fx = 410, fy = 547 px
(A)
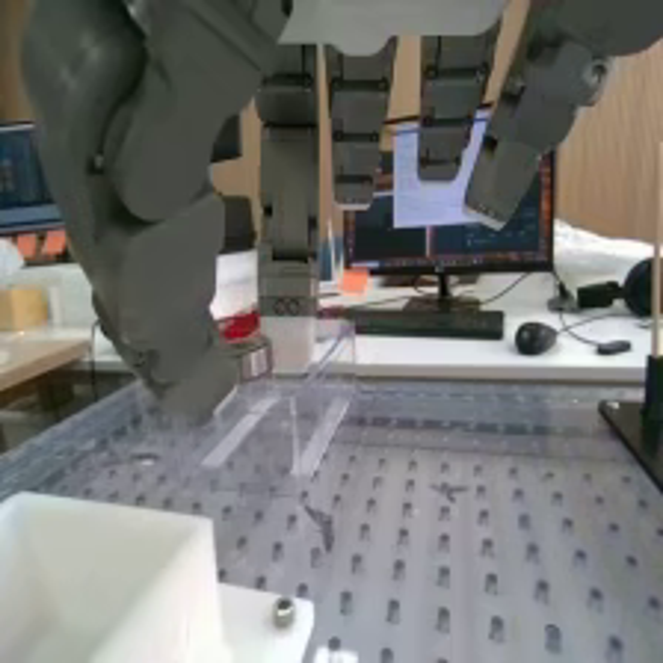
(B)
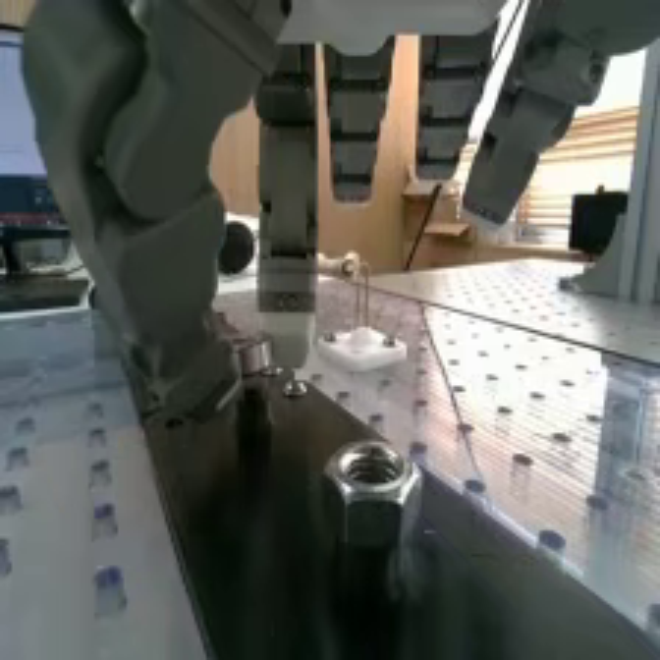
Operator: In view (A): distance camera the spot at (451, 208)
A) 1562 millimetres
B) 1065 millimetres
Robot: B
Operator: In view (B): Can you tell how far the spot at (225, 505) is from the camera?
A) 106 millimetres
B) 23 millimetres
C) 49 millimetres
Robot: A
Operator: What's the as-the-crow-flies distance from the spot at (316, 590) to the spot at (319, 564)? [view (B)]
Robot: 6 millimetres
